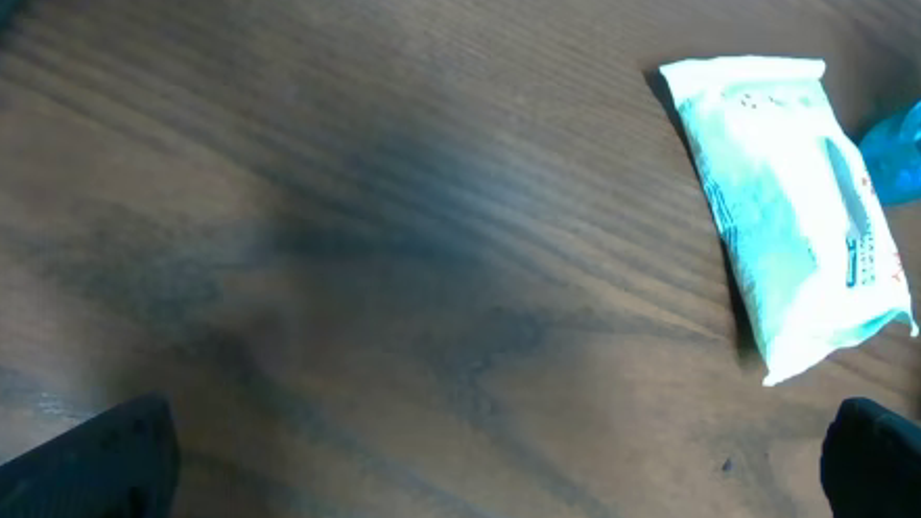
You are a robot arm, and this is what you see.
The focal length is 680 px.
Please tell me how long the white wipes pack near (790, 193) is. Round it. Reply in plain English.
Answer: My estimate is 0.11 metres.
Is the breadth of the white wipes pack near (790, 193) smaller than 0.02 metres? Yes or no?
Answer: No.
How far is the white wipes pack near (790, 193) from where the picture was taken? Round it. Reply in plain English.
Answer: Looks like 0.24 metres.
